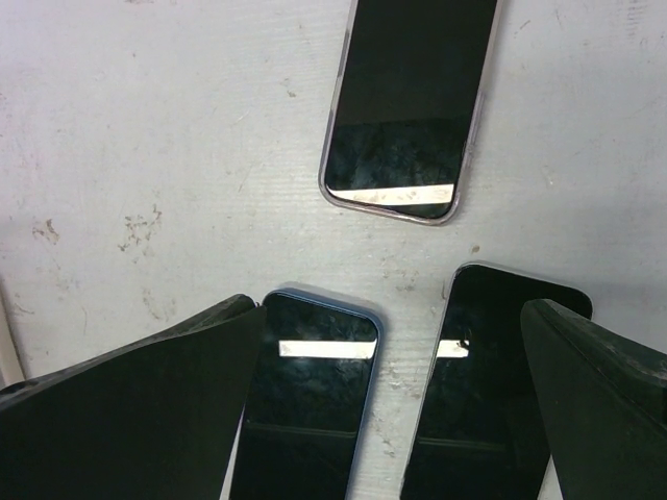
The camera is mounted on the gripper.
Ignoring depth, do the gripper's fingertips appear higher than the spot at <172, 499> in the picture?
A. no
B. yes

B.

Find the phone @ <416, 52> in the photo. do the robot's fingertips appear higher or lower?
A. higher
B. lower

B.

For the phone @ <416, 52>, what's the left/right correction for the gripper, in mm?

right: 12 mm

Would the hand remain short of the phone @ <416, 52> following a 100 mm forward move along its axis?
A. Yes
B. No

A.

